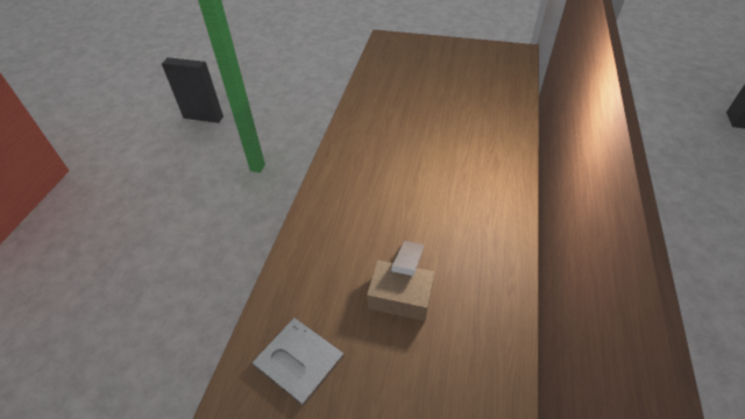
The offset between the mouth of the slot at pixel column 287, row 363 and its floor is 1.1 cm.
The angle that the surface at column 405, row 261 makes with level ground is 31 deg.
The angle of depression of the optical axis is 49 deg.
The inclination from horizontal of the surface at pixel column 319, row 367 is 0 deg.
